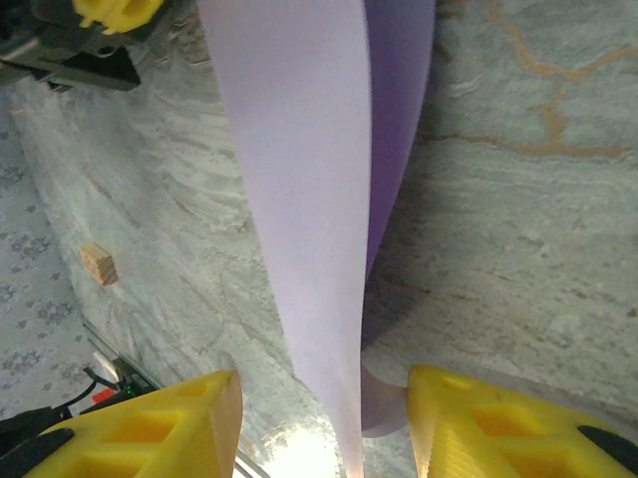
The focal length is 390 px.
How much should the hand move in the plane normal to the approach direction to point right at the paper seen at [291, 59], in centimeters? Left by 1.0 centimetres, up by 7.1 centimetres.
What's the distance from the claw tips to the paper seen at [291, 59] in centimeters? About 9.7 centimetres.
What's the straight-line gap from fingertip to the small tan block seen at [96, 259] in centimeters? About 35.1 centimetres.
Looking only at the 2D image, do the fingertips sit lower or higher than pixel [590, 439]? Higher.
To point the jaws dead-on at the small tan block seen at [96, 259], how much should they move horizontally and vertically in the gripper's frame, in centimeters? Left by 21.5 centimetres, down by 10.3 centimetres.
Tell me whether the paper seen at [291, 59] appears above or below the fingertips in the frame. Above.
